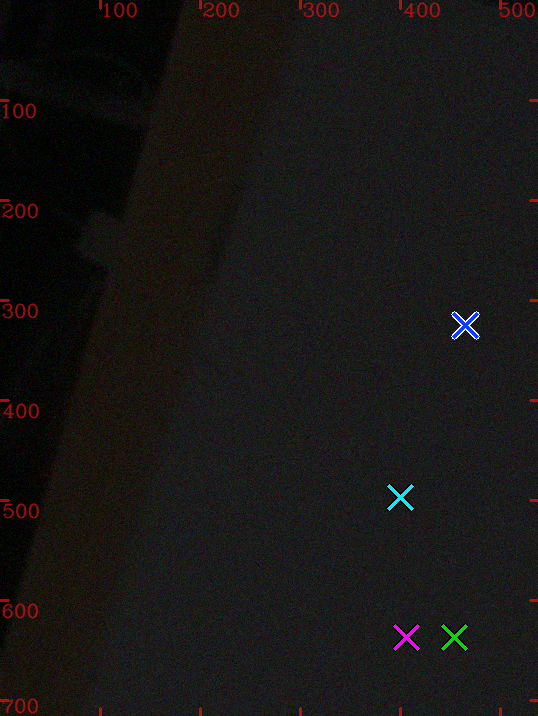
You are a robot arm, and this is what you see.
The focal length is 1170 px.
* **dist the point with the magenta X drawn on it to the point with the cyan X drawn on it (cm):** 3
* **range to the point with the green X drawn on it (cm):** 27
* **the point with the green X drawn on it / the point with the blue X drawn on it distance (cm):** 7
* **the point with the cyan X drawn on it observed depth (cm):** 29
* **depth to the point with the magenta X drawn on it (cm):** 28
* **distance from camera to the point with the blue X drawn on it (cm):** 28
